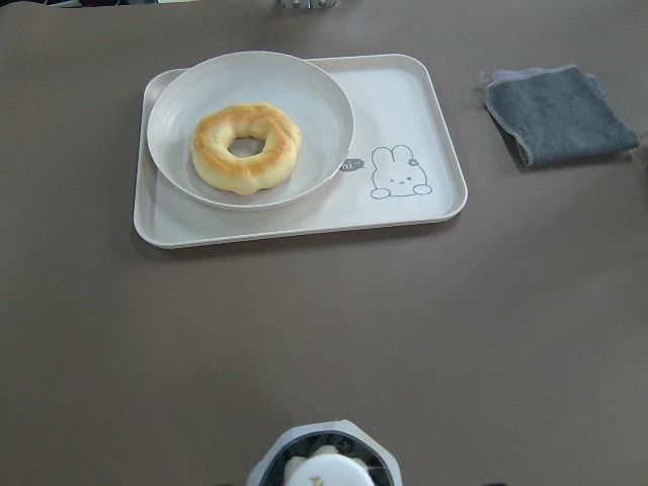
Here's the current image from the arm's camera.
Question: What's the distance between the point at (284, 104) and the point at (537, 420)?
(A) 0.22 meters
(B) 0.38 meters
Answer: B

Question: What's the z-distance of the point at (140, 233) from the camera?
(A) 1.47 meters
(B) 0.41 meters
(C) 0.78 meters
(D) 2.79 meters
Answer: B

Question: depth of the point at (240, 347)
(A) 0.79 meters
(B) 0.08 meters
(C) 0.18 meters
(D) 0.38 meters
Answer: D

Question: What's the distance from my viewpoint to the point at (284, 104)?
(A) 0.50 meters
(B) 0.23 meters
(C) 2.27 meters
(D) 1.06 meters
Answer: A

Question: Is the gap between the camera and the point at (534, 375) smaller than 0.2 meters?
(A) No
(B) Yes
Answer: A

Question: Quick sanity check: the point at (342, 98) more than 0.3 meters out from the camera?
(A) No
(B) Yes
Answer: B

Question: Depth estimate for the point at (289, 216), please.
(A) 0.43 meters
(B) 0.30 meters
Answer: A

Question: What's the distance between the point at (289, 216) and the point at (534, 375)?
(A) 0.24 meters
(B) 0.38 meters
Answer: A

